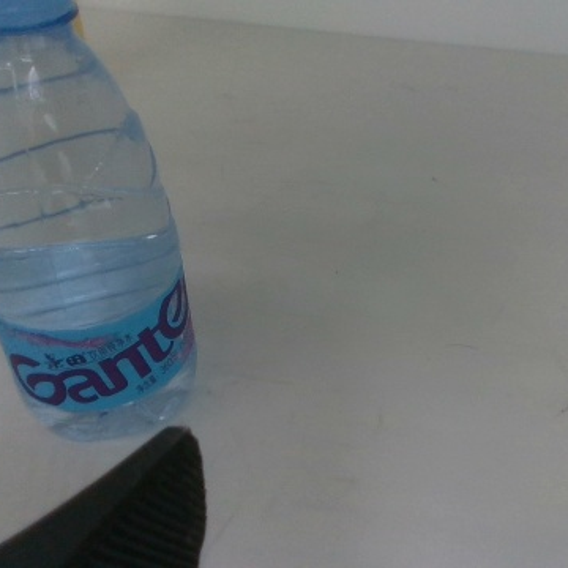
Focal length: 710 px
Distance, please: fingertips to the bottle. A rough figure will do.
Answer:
14 cm
